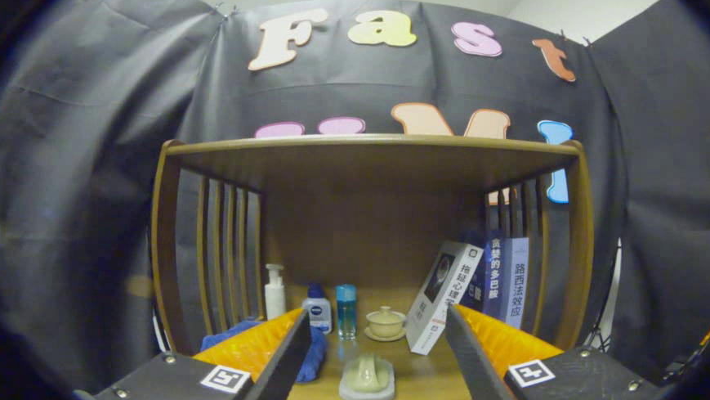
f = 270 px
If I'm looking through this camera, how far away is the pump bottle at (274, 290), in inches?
20.4 inches.

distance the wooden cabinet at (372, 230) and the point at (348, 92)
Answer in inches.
16.9 inches.

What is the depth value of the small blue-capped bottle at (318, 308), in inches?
20.1 inches.

